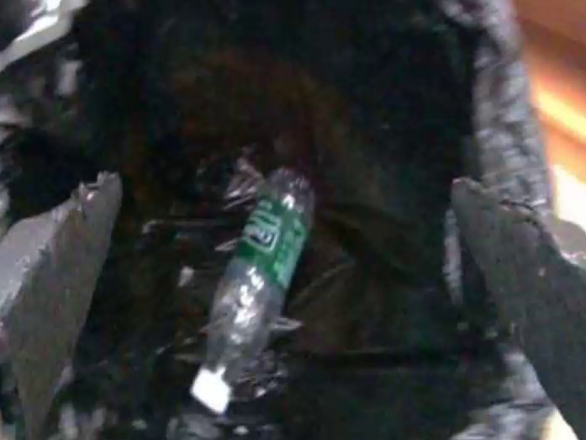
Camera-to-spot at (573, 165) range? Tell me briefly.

I'd estimate 77.8 cm.

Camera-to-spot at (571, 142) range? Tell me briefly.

I'd estimate 76.9 cm.

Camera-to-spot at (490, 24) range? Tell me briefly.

I'd estimate 19.2 cm.

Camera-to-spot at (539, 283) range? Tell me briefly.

I'd estimate 9.8 cm.

